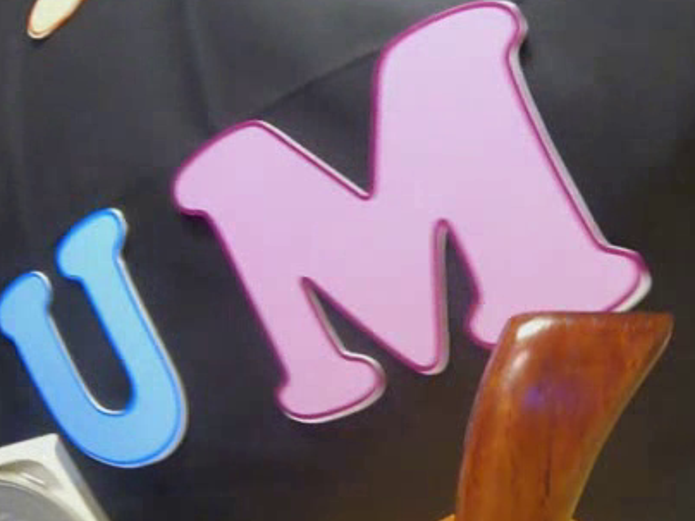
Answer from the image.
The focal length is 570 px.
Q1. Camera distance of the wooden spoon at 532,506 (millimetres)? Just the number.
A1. 73

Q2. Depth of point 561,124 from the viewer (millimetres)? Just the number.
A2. 387

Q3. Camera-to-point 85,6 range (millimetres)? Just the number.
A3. 614

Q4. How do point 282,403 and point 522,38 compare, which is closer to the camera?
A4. point 522,38

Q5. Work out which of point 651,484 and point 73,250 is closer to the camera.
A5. point 651,484

